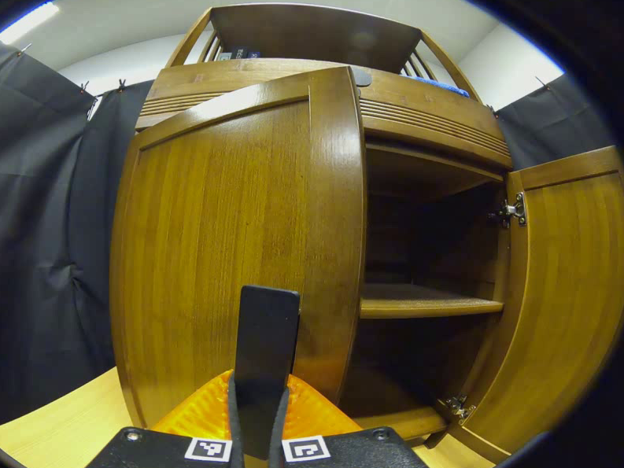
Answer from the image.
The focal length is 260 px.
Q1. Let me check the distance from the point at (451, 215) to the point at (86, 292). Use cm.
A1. I get 123.7 centimeters.

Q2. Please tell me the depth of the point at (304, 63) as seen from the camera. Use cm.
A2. Close to 29.2 centimeters.

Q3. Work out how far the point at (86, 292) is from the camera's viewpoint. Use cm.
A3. Roughly 67.1 centimeters from the viewpoint.

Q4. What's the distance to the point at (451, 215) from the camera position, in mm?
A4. Roughly 484 millimeters.

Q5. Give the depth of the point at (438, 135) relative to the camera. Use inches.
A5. Close to 11.3 inches.

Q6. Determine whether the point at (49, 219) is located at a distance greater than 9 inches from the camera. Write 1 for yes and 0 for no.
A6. 1

